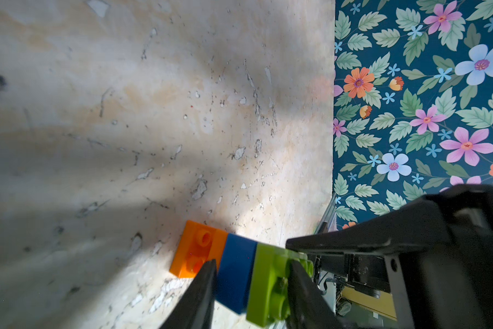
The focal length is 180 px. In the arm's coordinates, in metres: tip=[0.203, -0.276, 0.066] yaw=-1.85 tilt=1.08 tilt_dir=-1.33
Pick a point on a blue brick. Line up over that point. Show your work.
Blue brick: at (235, 273)
Going straight down, the gripper lands at: (253, 269)
Gap right in the image ≈ -0.009 m
Gap up in the image ≈ 0.001 m
Image right, in the arm's axes = (cos(yaw), sin(yaw)) = (cos(-1.85), sin(-1.85)) = (-0.276, -0.961)
Image up, in the arm's axes = (-sin(yaw), cos(yaw)) = (0.961, -0.276)
Move = gap right × image right + gap up × image up = -0.009 × (-0.276, -0.961) + 0.001 × (0.961, -0.276) = (0.003, 0.008) m
New position = tip + move = (0.203, -0.276) + (0.003, 0.008) = (0.206, -0.268) m
Distance to move = √(0.003² + 0.008²) = 0.009 m
Lined up already (within 0.02 m)? 0.009 < 0.02, so yes
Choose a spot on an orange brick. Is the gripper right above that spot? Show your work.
Orange brick: at (196, 250)
Going straight down, the gripper lands at: (253, 269)
Gap right in the image ≈ -0.003 m
Gap up in the image ≈ 0.001 m
Image right, in the arm's axes = (cos(yaw), sin(yaw)) = (cos(-1.85), sin(-1.85)) = (-0.276, -0.961)
Image up, in the arm's axes = (-sin(yaw), cos(yaw)) = (0.961, -0.276)
Move = gap right × image right + gap up × image up = -0.003 × (-0.276, -0.961) + 0.001 × (0.961, -0.276) = (0.002, 0.003) m
New position = tip + move = (0.203, -0.276) + (0.002, 0.003) = (0.205, -0.273) m
Distance to move = √(0.002² + 0.003²) = 0.004 m
Lined up (within 0.02 m)? 0.004 < 0.02, so yes
